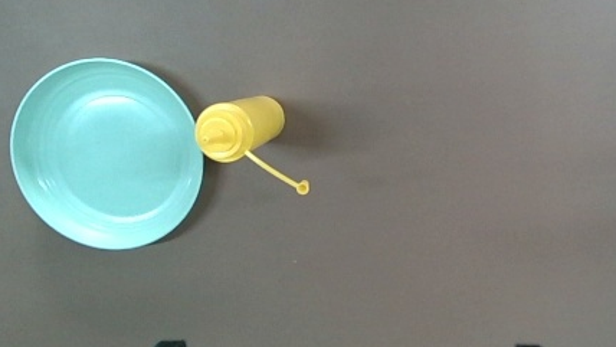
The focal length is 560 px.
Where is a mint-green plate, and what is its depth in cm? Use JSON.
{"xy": [105, 151], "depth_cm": 58.6}
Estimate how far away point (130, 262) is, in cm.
61.2
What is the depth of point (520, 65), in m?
0.572
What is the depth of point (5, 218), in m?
0.605
